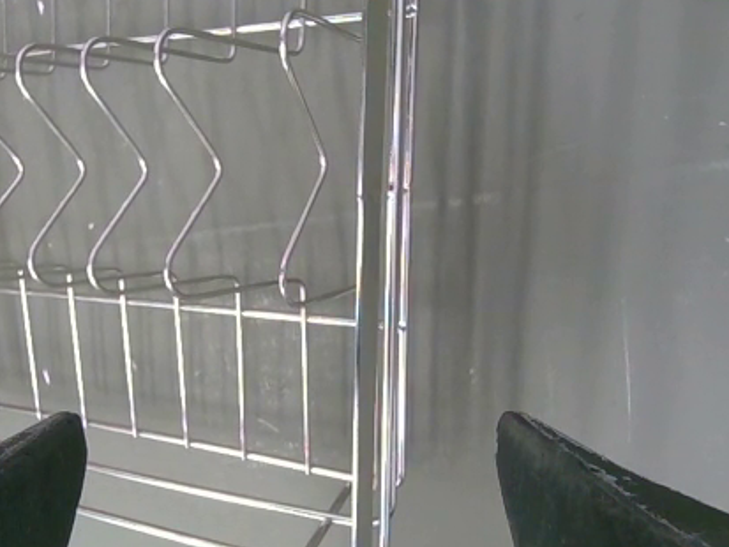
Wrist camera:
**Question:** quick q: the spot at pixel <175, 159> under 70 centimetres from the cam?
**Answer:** Yes

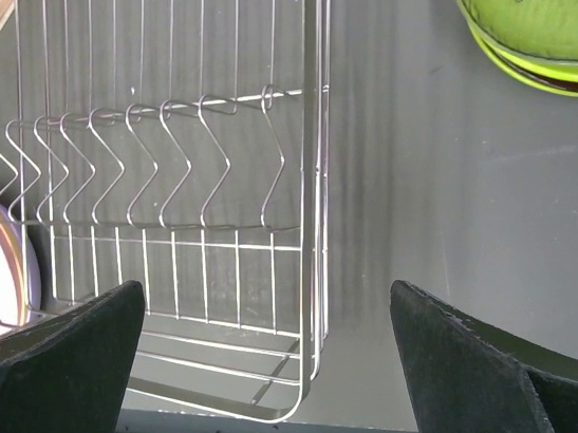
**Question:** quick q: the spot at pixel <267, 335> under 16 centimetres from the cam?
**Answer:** No

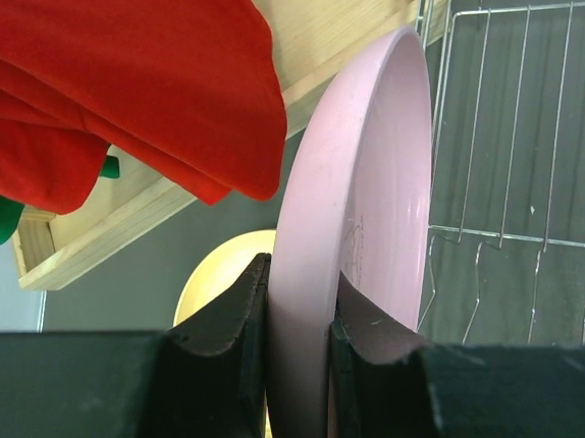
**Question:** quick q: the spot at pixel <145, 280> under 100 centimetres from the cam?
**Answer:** Yes

